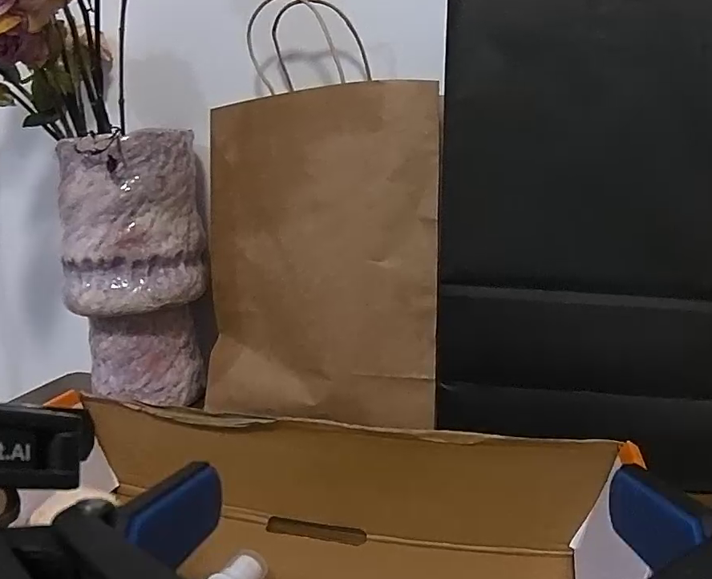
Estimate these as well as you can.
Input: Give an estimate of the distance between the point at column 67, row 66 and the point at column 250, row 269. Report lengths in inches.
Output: 9.0 inches
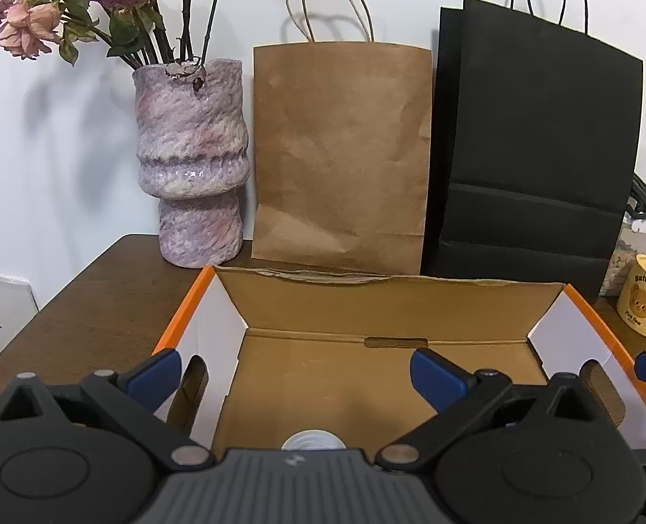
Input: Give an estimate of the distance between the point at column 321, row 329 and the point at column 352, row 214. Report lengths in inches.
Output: 5.9 inches
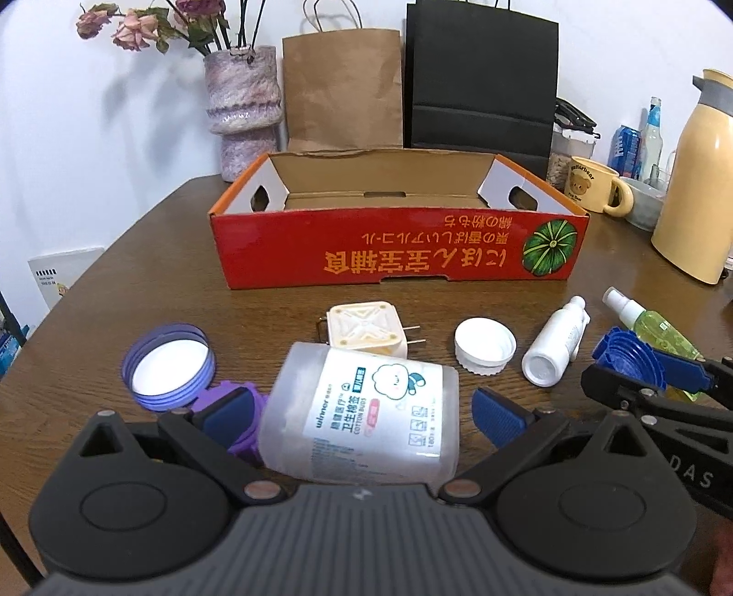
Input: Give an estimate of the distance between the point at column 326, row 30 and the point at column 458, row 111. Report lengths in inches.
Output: 11.4 inches
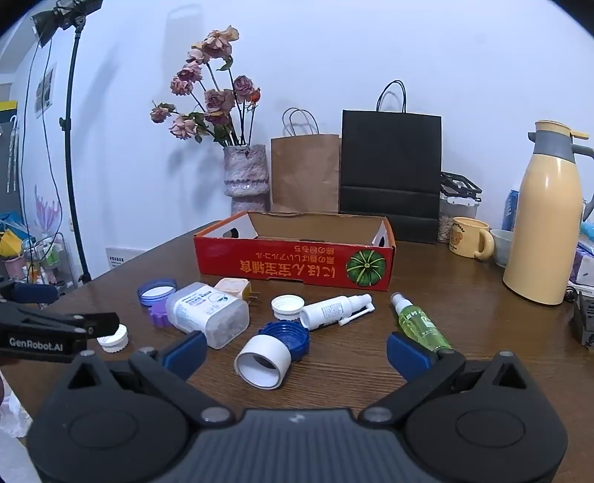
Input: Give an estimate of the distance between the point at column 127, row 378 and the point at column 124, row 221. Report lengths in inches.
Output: 51.0 inches
